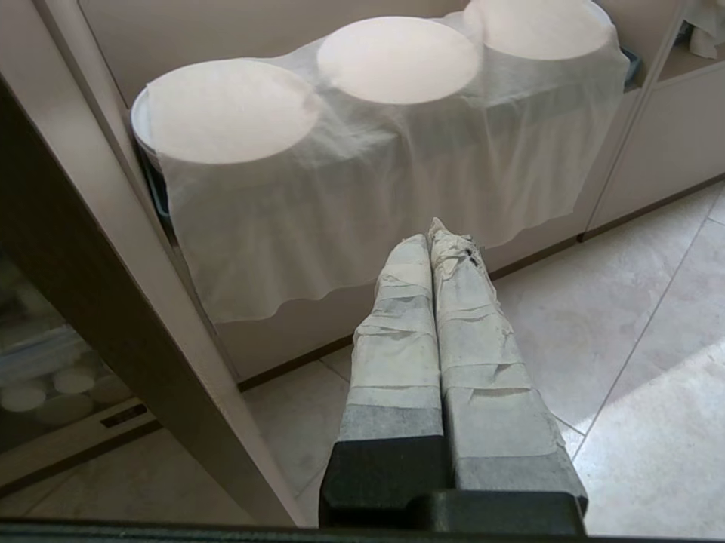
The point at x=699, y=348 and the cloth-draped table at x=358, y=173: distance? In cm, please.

Looks like 82.4 cm.

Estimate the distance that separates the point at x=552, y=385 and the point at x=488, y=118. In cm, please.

approx 54.1 cm

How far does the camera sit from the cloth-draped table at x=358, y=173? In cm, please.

Roughly 69.3 cm from the viewpoint.

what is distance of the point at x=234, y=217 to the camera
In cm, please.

The point at x=234, y=217 sits about 66.0 cm away.

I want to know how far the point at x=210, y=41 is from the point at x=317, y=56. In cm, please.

~21.3 cm

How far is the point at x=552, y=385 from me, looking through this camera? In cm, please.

Looks like 93.9 cm.

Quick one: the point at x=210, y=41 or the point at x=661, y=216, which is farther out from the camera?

Looks like the point at x=661, y=216.

